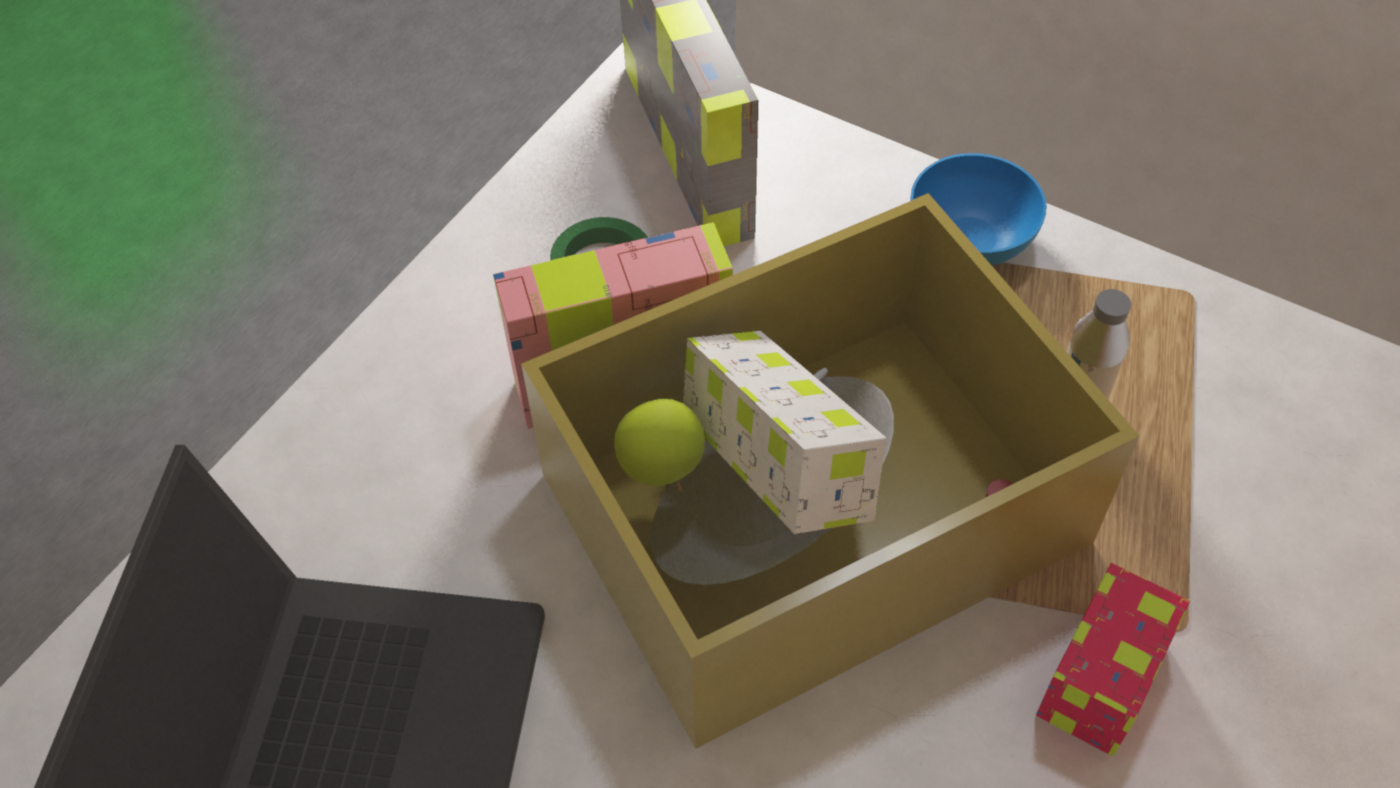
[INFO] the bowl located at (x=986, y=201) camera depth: 1.47 m
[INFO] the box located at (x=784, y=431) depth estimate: 1.04 m
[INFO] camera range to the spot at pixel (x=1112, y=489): 1.17 m
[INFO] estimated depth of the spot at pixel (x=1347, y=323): 1.73 m
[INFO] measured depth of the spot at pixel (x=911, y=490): 1.28 m
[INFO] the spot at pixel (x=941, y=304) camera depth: 1.30 m
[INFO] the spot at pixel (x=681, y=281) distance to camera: 1.22 m
